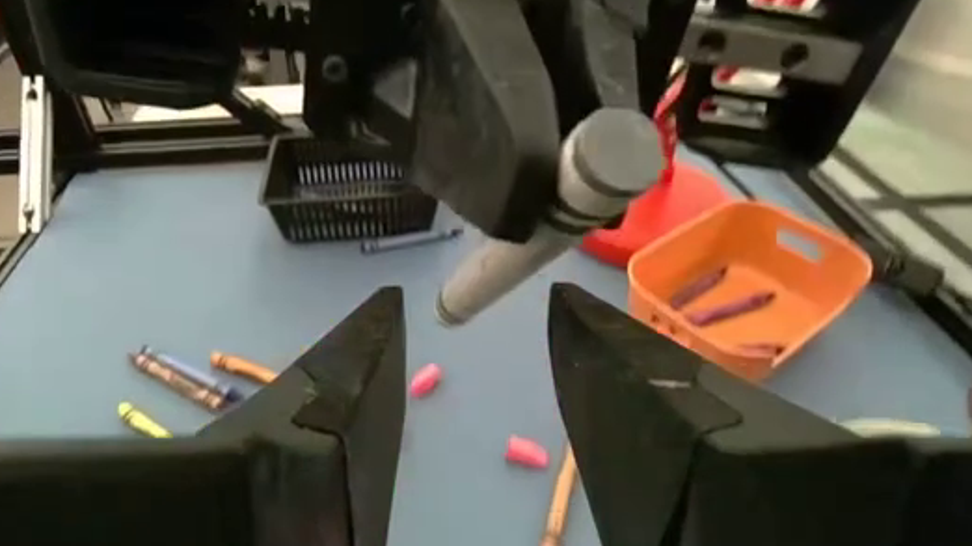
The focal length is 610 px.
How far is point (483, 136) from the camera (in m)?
0.075
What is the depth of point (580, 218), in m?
0.067
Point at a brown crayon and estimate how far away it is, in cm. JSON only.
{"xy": [161, 371], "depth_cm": 41.4}
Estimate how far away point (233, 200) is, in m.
0.592
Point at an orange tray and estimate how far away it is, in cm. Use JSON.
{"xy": [781, 256], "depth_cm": 45.5}
